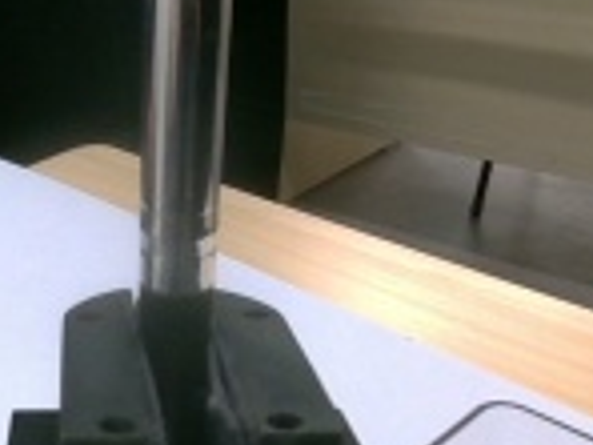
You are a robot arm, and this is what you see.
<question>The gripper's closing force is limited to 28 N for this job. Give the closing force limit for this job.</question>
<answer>28 N</answer>
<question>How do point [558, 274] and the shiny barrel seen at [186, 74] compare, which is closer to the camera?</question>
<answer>shiny barrel seen at [186, 74]</answer>
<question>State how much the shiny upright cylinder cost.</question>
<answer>Can't tell from the photo.</answer>
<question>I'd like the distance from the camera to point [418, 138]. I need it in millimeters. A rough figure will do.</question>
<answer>1811</answer>
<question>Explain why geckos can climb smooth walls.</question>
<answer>Their toe pads are covered in tiny hair-like structures that cling to surfaces.</answer>
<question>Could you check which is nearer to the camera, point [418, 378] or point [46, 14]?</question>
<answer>point [418, 378]</answer>
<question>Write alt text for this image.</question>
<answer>A shiny upright cylinder by a dark, holed fixture, above a white surface with a light wooden edge.</answer>
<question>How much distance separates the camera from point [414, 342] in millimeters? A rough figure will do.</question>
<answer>416</answer>
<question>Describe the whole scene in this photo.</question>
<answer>A shiny, upright cylinder rises from a dark gripper-like part with several holes in it. Behind it are a white surface and a strip of light wood that looks like a table edge. Further back are a dark area, a beige panel and a grey floor.</answer>
